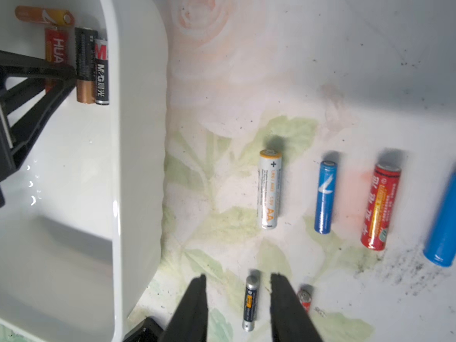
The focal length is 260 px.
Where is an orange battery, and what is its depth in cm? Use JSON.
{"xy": [35, 14], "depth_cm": 18.2}
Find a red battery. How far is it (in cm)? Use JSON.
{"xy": [386, 178], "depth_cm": 14.5}
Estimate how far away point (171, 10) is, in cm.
17.0
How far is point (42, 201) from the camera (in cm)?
24.2
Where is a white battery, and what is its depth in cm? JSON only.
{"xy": [271, 158], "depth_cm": 16.0}
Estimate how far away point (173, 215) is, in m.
0.206
